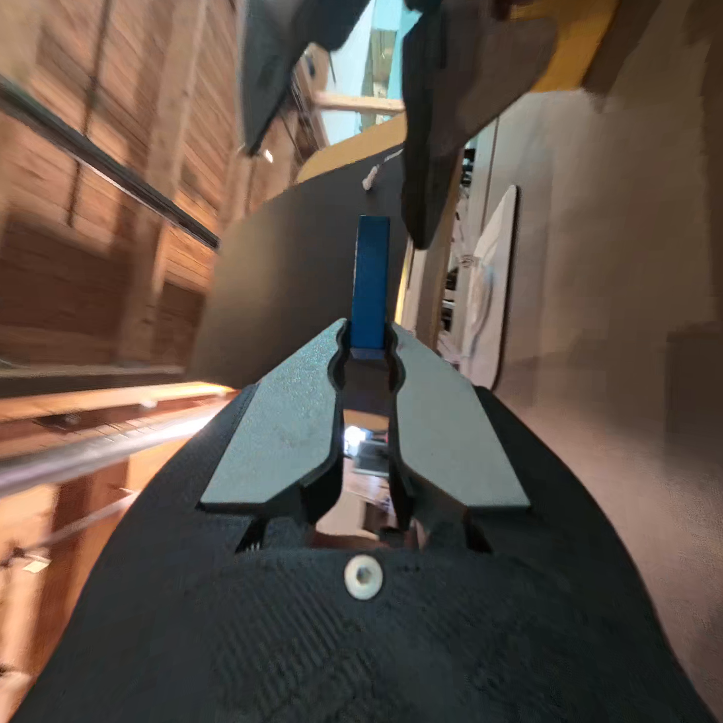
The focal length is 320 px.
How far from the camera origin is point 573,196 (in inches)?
8.09

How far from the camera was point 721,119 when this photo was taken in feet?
0.35

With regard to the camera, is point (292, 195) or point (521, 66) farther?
point (292, 195)

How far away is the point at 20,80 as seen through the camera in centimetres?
181.0

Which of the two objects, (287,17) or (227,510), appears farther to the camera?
(287,17)

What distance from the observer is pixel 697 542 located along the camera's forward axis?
98 mm

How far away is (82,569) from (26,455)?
1961mm

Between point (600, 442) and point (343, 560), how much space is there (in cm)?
14.8

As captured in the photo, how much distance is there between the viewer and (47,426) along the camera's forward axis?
2.32 meters

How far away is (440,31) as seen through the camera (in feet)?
0.40

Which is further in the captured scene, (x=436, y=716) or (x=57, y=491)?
(x=57, y=491)

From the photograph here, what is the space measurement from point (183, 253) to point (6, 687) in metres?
3.93

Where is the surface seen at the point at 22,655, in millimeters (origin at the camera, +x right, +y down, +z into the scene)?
(-2681, 2311, 2666)

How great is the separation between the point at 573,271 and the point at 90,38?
3860mm

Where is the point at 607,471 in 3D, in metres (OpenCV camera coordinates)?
(0.108, 0.048, 0.141)

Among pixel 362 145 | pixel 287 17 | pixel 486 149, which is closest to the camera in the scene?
pixel 287 17

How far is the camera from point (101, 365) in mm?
2893

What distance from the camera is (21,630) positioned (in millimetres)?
2630

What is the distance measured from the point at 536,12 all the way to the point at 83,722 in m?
0.32

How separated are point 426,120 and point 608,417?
6.02 inches

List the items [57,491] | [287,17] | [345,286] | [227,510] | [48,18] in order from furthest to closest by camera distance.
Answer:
[57,491] > [48,18] > [345,286] > [287,17] > [227,510]

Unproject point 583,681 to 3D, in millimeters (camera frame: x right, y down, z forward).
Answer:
(28, 40, 41)

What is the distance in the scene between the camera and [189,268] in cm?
386.3
